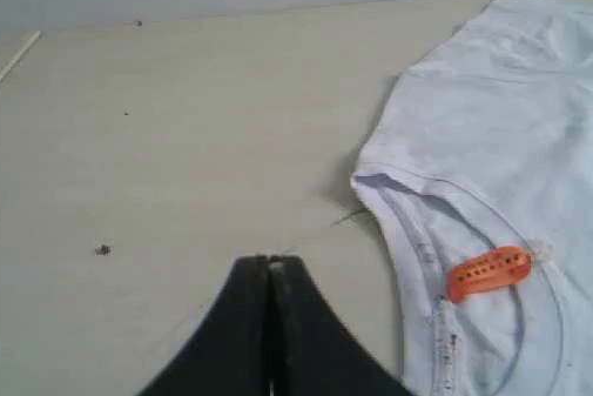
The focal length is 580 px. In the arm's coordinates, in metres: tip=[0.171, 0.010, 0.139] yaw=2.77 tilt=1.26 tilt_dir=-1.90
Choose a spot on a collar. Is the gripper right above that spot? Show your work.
Collar: pixel (393, 195)
Going straight down, the gripper lands: below the image
Gap right in the image ~ 0.066 m
Gap up in the image ~ 0.213 m
Image right, in the arm's axes = (cos(yaw), sin(yaw)) = (cos(2.77), sin(2.77)) = (-0.932, 0.363)
Image up, in the arm's axes = (-sin(yaw), cos(yaw)) = (-0.363, -0.932)
Move = gap right * image right + gap up * image up = 0.066 * (-0.932, 0.363) + 0.213 * (-0.363, -0.932) = (-0.139, -0.175) m
Goal = tip + move = (0.171, 0.010) + (-0.139, -0.175) = (0.032, -0.165) m
Length of the move = sqrt((-0.139)**2 + (-0.175)**2) = 0.223 m
Lined up (within 0.02 m)? 0.223 >= 0.02, so no
